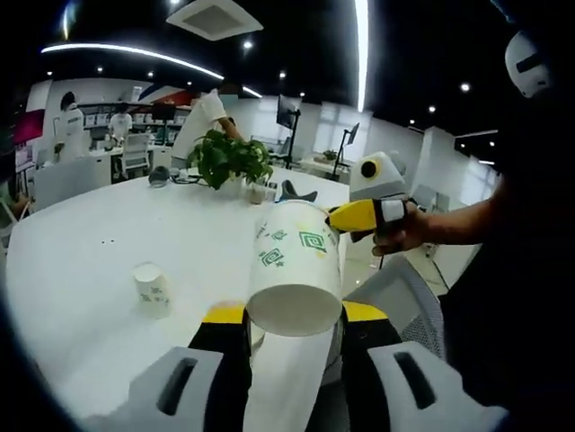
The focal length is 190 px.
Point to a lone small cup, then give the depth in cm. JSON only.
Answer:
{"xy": [151, 288], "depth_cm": 21.9}

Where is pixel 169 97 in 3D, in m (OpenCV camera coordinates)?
(-3.738, -3.581, 4.073)

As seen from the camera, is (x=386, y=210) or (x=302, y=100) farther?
(x=302, y=100)

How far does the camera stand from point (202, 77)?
161.28 inches

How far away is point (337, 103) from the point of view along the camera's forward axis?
5.123 m

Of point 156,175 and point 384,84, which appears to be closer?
point 156,175

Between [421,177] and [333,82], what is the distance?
3.318 metres

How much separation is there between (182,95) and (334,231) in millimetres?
6696

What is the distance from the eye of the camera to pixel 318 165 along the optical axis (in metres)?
3.777

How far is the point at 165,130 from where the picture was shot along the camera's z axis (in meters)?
3.169

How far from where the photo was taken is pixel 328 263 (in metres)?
0.103

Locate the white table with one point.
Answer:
(90, 243)

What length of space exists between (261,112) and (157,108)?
11.484 ft

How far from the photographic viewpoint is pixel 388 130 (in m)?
4.831

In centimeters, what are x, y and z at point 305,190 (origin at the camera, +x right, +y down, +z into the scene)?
(9.8, -16.9, 129.6)

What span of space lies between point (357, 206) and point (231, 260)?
0.383 meters

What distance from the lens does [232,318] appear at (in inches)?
3.47

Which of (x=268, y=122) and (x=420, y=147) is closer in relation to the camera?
(x=420, y=147)

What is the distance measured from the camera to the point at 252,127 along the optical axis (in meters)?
5.628
